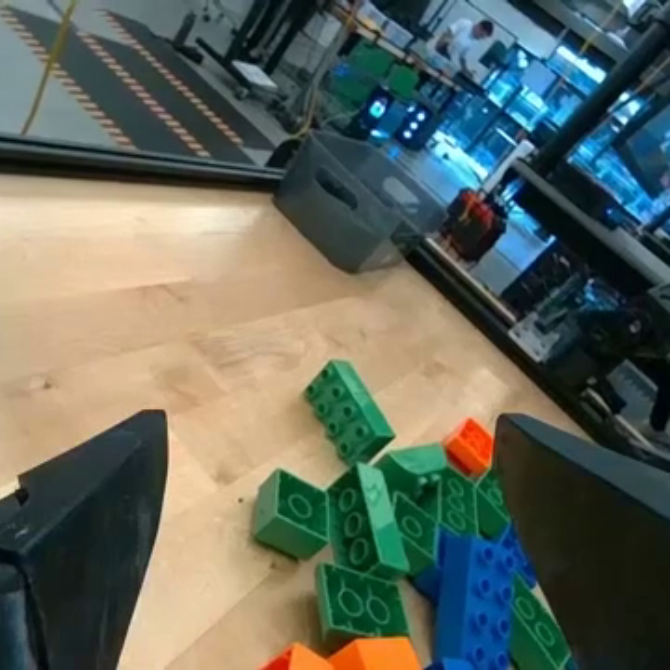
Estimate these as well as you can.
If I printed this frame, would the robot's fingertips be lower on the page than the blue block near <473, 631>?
Nope.

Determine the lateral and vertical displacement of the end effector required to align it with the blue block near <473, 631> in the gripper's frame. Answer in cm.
Go 9.0 cm right and 18.3 cm down.

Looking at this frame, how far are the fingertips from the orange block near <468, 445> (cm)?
I estimate 37.2 cm.

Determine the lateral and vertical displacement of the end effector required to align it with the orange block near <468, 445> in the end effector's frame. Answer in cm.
Move 13.5 cm right and 17.2 cm down.

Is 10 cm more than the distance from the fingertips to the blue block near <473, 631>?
Nope.

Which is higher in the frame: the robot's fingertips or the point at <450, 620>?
In the frame, the robot's fingertips appear higher than the point at <450, 620>.

